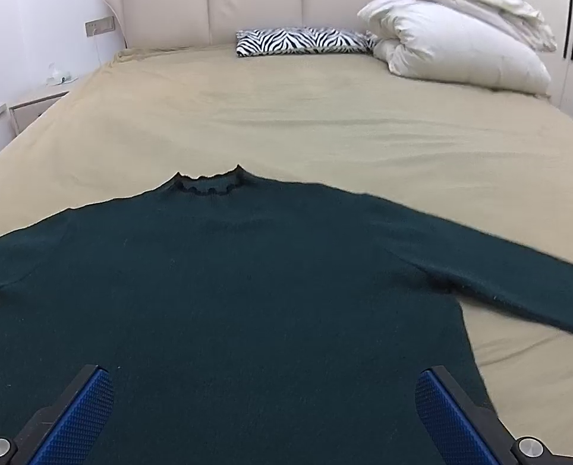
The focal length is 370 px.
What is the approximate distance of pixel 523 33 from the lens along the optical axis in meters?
0.976

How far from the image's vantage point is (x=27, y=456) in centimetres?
5.6

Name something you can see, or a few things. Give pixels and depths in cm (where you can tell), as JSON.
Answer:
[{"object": "sweater", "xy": [239, 333], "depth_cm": 25.4}, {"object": "bed", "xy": [334, 131]}]

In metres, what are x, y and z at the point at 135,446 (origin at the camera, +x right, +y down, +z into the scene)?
(-0.089, 0.126, 0.178)

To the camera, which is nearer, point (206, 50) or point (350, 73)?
point (350, 73)

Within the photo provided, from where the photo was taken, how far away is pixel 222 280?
11.78 inches

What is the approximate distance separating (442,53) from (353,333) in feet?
3.519

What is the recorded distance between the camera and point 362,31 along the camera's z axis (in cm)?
156.8

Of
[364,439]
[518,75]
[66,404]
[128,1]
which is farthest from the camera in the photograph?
[128,1]

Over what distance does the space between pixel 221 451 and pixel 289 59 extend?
4.360 feet

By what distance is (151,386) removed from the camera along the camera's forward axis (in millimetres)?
214

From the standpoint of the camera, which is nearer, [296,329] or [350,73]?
[296,329]

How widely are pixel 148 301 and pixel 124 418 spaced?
0.336 ft

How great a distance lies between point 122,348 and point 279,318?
11.8cm

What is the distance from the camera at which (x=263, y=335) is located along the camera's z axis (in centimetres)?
25.4

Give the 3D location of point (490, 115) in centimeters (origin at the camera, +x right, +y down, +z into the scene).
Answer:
(51.4, -30.6, 80.0)

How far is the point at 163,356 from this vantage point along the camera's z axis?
0.234 metres

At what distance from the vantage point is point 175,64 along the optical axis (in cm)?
126.1
